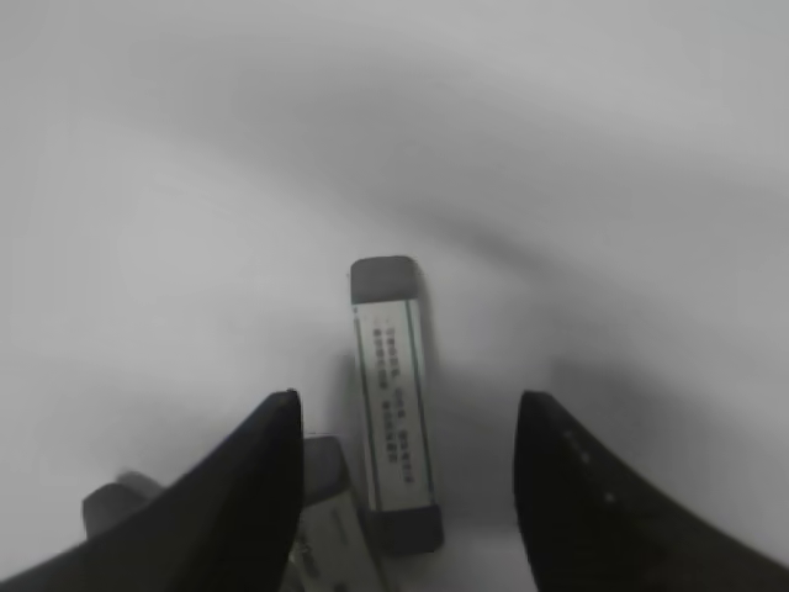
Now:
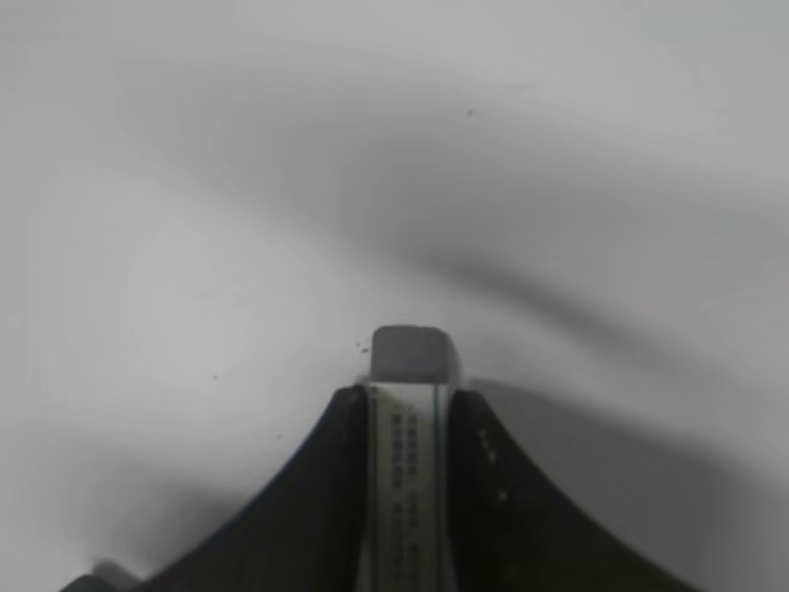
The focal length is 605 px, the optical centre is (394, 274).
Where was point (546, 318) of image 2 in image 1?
[506, 250]
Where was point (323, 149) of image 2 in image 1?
[314, 106]
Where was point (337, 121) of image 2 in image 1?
[325, 80]
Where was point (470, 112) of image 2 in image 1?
[441, 72]
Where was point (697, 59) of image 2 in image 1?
[635, 25]
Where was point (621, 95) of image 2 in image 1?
[571, 57]
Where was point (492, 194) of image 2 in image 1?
[460, 144]
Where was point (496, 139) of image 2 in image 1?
[463, 96]
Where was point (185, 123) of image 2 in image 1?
[192, 83]
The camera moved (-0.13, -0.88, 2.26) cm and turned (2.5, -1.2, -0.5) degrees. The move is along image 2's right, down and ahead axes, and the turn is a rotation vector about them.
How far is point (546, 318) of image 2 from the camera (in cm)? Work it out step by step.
Match in image 1: (506, 250)
Lens distortion: small
With the camera's turn undone = (506, 250) rotated by (-2.5, 1.2, 0.5) degrees = (519, 277)
Shift in y = 277 − 318 = -41 px
Pixels from centre = 277 − 274 = 3 px
Depth = (focal length × move down − pixels from centre × move ahead) ÷ shift = (605 × (-0.88) − 3 × 2.26) ÷ (-41) = (-532.4 − 6.78) ÷ (-41) = -539.18 ÷ (-41) = 13.2 cm
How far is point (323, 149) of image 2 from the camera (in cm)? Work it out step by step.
Match in image 1: (314, 106)
Lens distortion: small
With the camera's turn undone = (314, 106) rotated by (-2.5, 1.2, 0.5) degrees = (329, 134)
Shift in y = 134 − 149 = -15 px
Pixels from centre = 134 − 274 = -140 px
Depth = (focal length × move down − pixels from centre × move ahead) ÷ shift = (605 × (-0.88) − (-140) × 2.26) ÷ (-15) = (-532.4 − (-316.4)) ÷ (-15) = -216 ÷ (-15) = 14.4 cm
